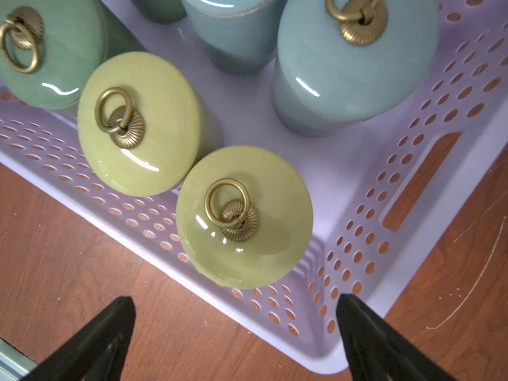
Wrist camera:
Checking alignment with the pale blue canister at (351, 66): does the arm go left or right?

Going by the photo, right.

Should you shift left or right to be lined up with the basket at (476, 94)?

The basket at (476, 94)? right.

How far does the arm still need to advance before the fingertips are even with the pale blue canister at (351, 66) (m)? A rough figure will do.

Looks like 0.06 m.

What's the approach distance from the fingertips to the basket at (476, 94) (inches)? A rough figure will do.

Looks like 3 in.

